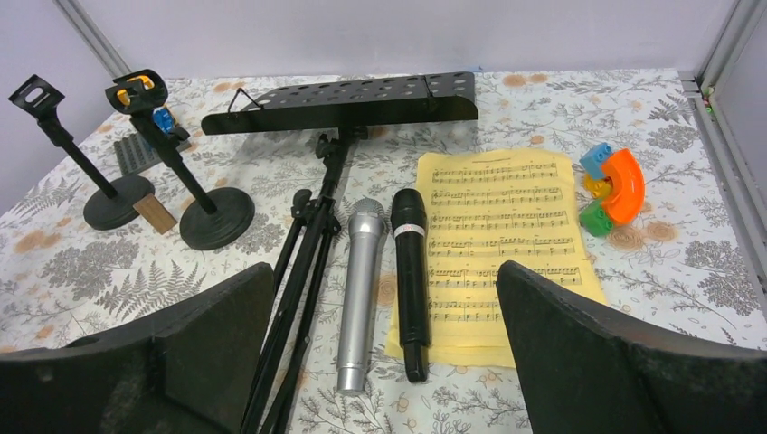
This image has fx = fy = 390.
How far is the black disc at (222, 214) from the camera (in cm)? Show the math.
True span ≈ 10.7 cm
Opposite edges: (184, 240), (249, 197)
Span in pixels = √((249 − 184)² + (240 − 197)²) = 78 px
Depth = focal length × true span / span in pixels = 390 × 10.7 / 78 = 53.5 cm
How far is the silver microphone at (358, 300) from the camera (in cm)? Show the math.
True span ≈ 22.8 cm
Opposite edges: (348, 394), (370, 199)
Span in pixels = √((370 − 348)² + (394 − 199)²) = 196 px
Depth = focal length × true span / span in pixels = 390 × 22.8 / 196 = 45.4 cm
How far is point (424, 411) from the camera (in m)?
0.369
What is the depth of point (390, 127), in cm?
65.7
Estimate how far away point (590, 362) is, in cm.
8.1
